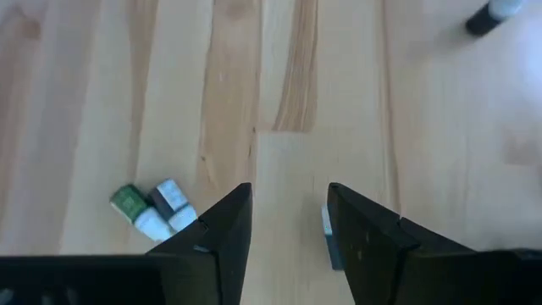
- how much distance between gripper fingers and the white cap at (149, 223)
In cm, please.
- 11.5 cm
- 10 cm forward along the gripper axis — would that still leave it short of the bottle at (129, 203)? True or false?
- false
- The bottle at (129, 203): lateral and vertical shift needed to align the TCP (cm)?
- 10.2 cm to the left / 3.8 cm down
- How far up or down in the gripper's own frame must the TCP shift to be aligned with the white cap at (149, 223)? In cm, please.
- 5.0 cm down
